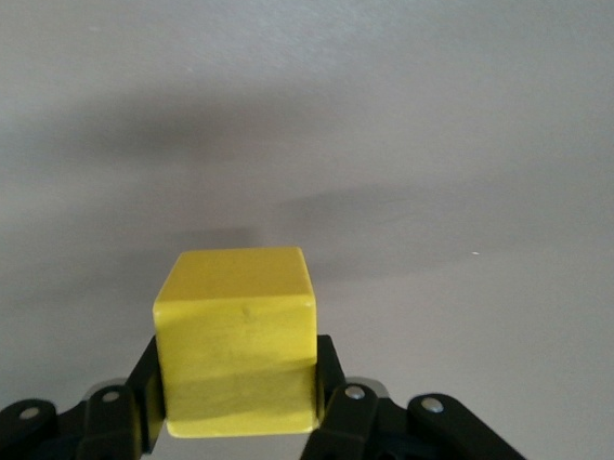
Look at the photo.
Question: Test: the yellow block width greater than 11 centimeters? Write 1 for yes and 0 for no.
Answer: 0

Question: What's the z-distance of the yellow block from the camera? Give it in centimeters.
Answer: About 12.3 centimeters.

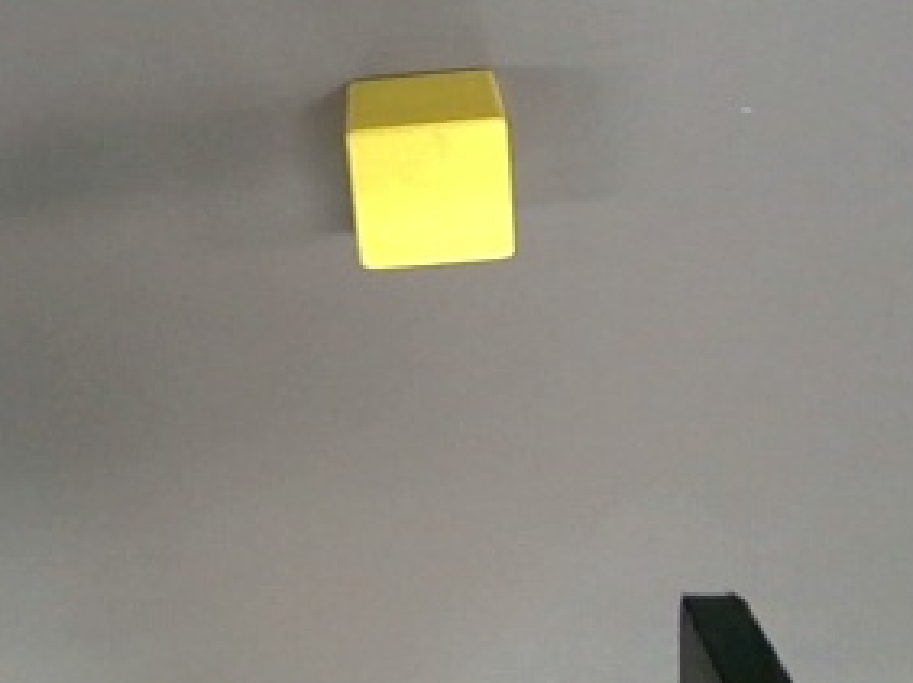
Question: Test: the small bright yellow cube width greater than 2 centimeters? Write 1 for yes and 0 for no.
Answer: 1

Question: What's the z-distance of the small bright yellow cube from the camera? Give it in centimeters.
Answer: About 38.9 centimeters.

